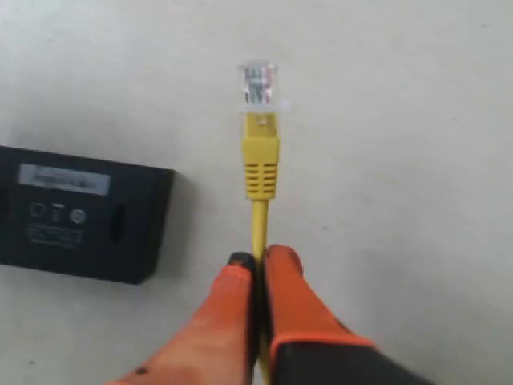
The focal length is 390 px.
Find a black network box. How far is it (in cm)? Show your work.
Location: (84, 216)
Endpoints: (70, 273), (87, 158)
Size in the image = sqrt((87 - 70)**2 + (273 - 158)**2) = 116 px
True size ~ 5.0 cm
Distance = focal length * true size / size in the image = 390 * 5.0 / 116 = 16.8 cm
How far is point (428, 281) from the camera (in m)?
0.19
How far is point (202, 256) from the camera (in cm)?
19.4
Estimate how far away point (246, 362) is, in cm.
6.6
